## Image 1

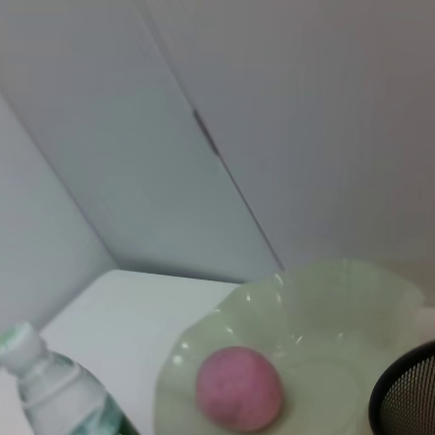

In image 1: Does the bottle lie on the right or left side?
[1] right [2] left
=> 2
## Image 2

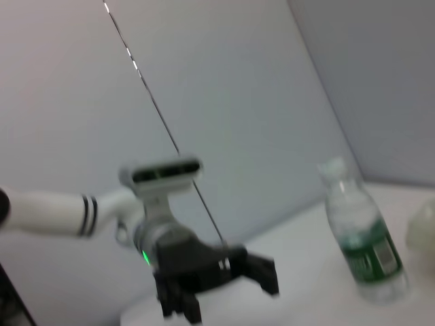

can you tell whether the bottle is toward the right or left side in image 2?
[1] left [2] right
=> 2
